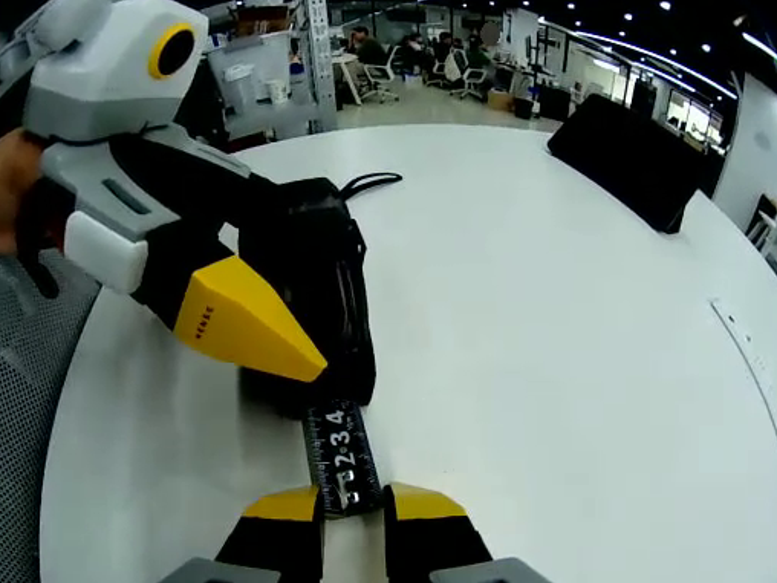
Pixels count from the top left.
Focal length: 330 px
> How wide is the blade where the fingers would close on it in mm? No need to be exact. Leave out the unit.
25
